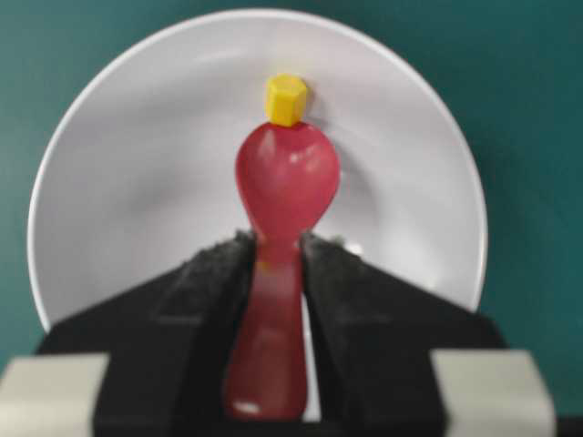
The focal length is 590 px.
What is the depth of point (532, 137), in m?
0.27
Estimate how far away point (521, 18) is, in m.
0.28
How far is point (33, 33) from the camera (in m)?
0.28
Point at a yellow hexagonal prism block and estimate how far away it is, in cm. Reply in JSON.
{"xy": [286, 88], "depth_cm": 20.7}
